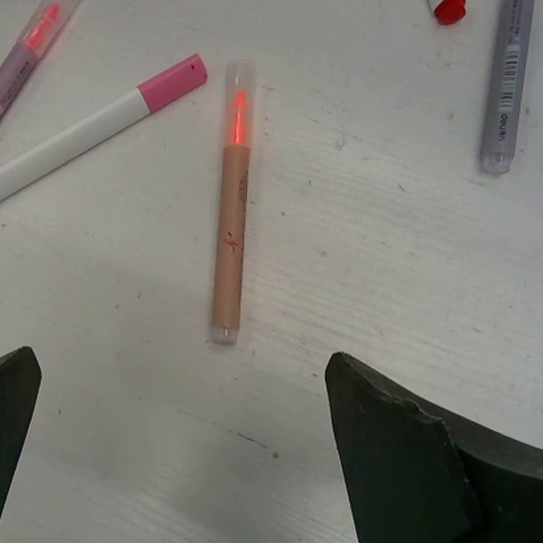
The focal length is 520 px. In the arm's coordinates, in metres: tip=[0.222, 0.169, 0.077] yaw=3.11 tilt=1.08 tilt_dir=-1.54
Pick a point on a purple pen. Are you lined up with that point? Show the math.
Purple pen: pixel (60, 3)
Spot straight below the gripper: (205, 377)
Offset right in the picture ~ -0.068 m
Offset up in the picture ~ 0.172 m
Picture right, in the arm's axes = (cos(yaw), sin(yaw)) = (cos(3.11), sin(3.11)) = (-1.000, 0.032)
Picture up, in the arm's axes = (-sin(yaw), cos(yaw)) = (-0.032, -1.000)
Move = offset right * picture right + offset up * picture up = -0.068 * (-1.000, 0.032) + 0.172 * (-0.032, -1.000) = (0.062, -0.174) m
Goal = tip + move = (0.222, 0.169) + (0.062, -0.174) = (0.284, -0.005) m
Length of the move = sqrt(0.062**2 + (-0.174)**2) = 0.185 m
Lined up (within 0.02 m)? 0.185 >= 0.02, so no
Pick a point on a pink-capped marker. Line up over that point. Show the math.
Pink-capped marker: pixel (173, 82)
Spot straight below the gripper: (205, 377)
Offset right in the picture ~ -0.014 m
Offset up in the picture ~ 0.126 m
Picture right, in the arm's axes = (cos(yaw), sin(yaw)) = (cos(3.11), sin(3.11)) = (-1.000, 0.032)
Picture up, in the arm's axes = (-sin(yaw), cos(yaw)) = (-0.032, -1.000)
Move = offset right * picture right + offset up * picture up = -0.014 * (-1.000, 0.032) + 0.126 * (-0.032, -1.000) = (0.010, -0.126) m
Goal = tip + move = (0.222, 0.169) + (0.010, -0.126) = (0.232, 0.043) m
Length of the move = sqrt(0.010**2 + (-0.126)**2) = 0.126 m
Lined up before the move (within 0.02 m)? 0.126 >= 0.02, so no
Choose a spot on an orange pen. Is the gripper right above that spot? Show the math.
Orange pen: pixel (238, 72)
Spot straight below the gripper: (205, 377)
Offset right in the picture ~ 0.015 m
Offset up in the picture ~ 0.129 m
Picture right, in the arm's axes = (cos(yaw), sin(yaw)) = (cos(3.11), sin(3.11)) = (-1.000, 0.032)
Picture up, in the arm's axes = (-sin(yaw), cos(yaw)) = (-0.032, -1.000)
Move = offset right * picture right + offset up * picture up = 0.015 * (-1.000, 0.032) + 0.129 * (-0.032, -1.000) = (-0.019, -0.129) m
Goal = tip + move = (0.222, 0.169) + (-0.019, -0.129) = (0.203, 0.040) m
Length of the move = sqrt((-0.019)**2 + (-0.129)**2) = 0.130 m
Lined up (within 0.02 m)? 0.130 >= 0.02, so no
